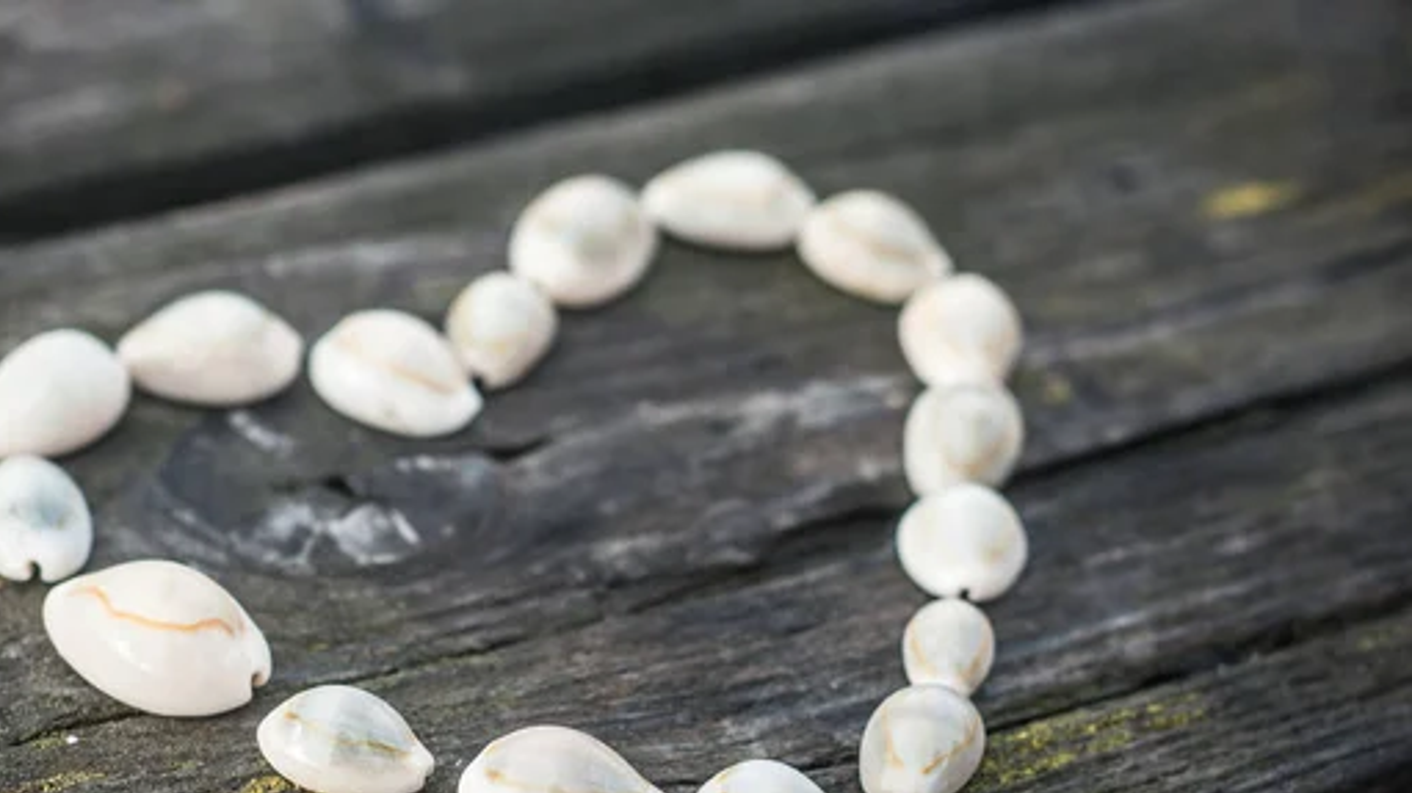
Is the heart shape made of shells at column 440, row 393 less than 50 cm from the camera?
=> yes
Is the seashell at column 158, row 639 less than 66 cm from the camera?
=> yes
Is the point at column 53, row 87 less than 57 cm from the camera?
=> yes
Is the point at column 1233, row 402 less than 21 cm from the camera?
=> no
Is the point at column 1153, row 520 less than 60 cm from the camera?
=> yes
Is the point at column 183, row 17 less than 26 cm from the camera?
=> no
